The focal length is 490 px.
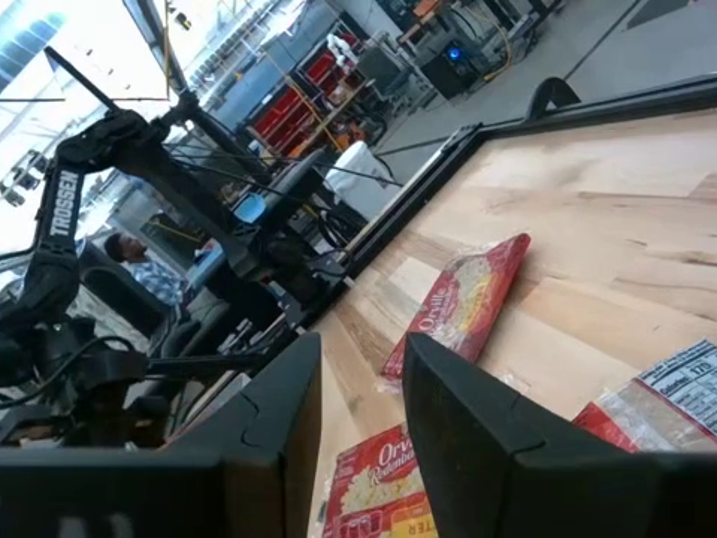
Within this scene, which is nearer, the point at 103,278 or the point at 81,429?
the point at 81,429

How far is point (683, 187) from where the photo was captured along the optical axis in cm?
41.4

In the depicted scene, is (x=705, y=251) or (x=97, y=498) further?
(x=705, y=251)

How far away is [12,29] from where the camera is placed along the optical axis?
3522 mm

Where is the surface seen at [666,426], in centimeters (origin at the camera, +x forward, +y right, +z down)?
(24.2, 14.6, 7.5)

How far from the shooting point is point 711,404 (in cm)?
23.9

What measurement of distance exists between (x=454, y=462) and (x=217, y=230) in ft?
2.25

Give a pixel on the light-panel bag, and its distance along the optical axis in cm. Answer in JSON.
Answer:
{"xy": [693, 387], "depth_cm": 25.0}

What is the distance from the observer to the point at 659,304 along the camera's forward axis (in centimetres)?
34.3

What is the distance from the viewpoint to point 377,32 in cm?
479.0

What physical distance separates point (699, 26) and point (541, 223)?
106.74 inches

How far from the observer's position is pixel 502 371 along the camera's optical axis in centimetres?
40.1

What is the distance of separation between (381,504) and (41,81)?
468.9 cm

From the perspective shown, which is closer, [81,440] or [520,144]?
[81,440]

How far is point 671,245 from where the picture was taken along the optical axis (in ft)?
1.23

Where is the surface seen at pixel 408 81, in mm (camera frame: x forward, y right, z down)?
(4946, 494, -1904)

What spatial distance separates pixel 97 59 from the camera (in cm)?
401.0

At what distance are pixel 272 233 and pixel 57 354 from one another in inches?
14.68
